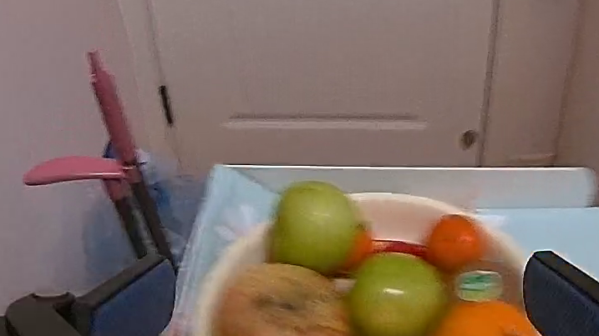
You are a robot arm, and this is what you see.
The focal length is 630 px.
When adding a border on one side to centre the white bowl @ (391, 215), which side is left without a border, right or left?
A) left B) right
Answer: A
Assuming x increases rightward, does the white bowl @ (391, 215) have a smaller x-coordinate than the image's centre pixel?
A) yes B) no
Answer: B
